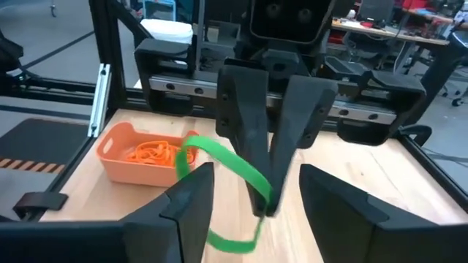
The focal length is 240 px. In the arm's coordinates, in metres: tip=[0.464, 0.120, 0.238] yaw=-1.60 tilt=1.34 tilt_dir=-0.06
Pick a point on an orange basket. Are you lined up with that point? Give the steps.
Orange basket: pixel (122, 139)
Going straight down, the gripper lands at: (254, 186)
Offset right in the picture ≈ -0.191 m
Offset up in the picture ≈ 0.261 m
Picture right, in the arm's axes = (cos(yaw), sin(yaw)) = (cos(-1.60), sin(-1.60)) = (-0.029, -1.000)
Picture up, in the arm's axes = (-sin(yaw), cos(yaw)) = (1.000, -0.029)
Move = offset right × picture right + offset up × picture up = -0.191 × (-0.029, -1.000) + 0.261 × (1.000, -0.029) = (0.267, 0.183) m
Target = tip + move = (0.464, 0.120) + (0.267, 0.183) = (0.731, 0.303) m
Distance to move = √(0.267² + 0.183²) = 0.324 m
Lined up (within 0.02 m)? 0.324 ≥ 0.02, so no
